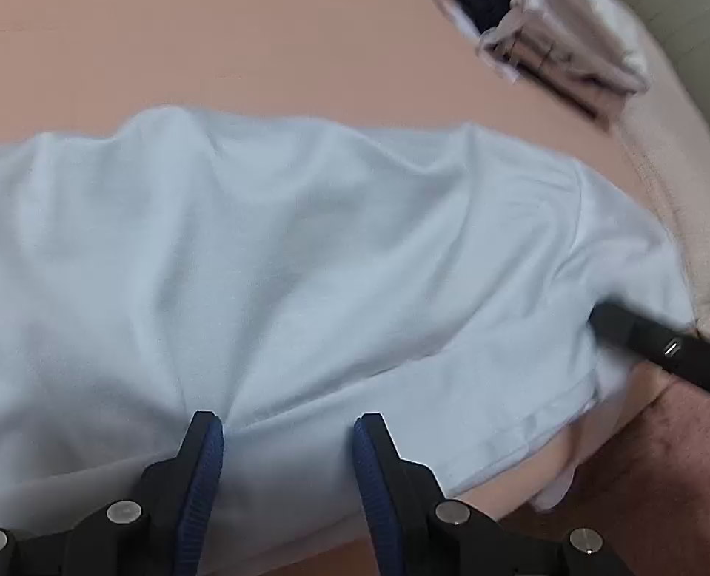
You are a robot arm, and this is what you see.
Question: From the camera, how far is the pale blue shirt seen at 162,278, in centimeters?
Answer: 11.7 centimetres

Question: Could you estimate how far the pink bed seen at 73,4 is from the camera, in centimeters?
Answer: 16.5 centimetres

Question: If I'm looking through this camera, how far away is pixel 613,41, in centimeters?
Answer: 32.6 centimetres

